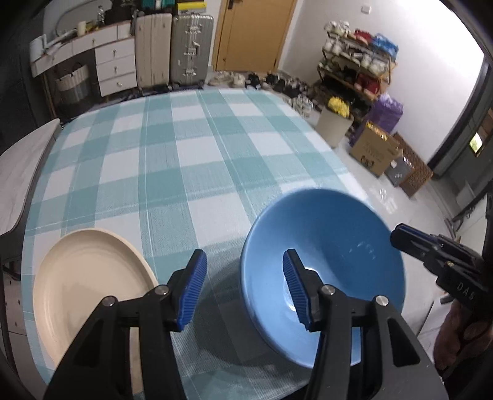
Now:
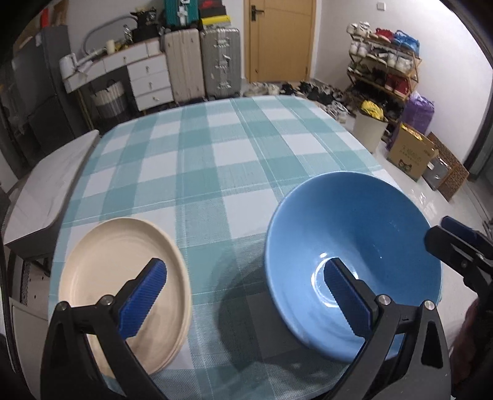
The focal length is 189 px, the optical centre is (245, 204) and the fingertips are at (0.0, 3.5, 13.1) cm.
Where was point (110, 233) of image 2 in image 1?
[76, 244]
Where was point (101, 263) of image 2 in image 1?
[71, 276]
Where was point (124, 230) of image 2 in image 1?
[90, 242]
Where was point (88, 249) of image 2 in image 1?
[56, 261]
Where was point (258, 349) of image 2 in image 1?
[235, 354]
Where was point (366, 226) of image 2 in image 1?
[334, 237]
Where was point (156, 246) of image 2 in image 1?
[124, 258]
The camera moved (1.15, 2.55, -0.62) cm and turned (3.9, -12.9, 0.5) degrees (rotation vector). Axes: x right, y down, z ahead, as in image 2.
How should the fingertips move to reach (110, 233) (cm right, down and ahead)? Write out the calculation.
Same point in image 1: (76, 244)
Lens distortion: too large to triangulate
Estimated depth ≈ 20.3 cm
Right of the camera ≈ -17.9 cm
Down from the camera ≈ 3.8 cm
From the fingertips = (right, down, depth) − fingertips = (-17.9, 3.8, 20.3) − (0.0, 3.5, 13.1) = (-17.9, 0.3, 7.2) cm
Would closing now pinch that exact spot? no
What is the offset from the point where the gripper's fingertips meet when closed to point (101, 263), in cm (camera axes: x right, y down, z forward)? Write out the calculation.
Same point in image 1: (71, 276)
Lens distortion: too large to triangulate
Estimated depth ≈ 19.0 cm
Right of the camera ≈ -19.2 cm
Down from the camera ≈ 7.9 cm
From the fingertips = (right, down, depth) − fingertips = (-19.2, 7.9, 19.0) − (0.0, 3.5, 13.1) = (-19.2, 4.4, 5.9) cm
Would closing now pinch that exact spot? no
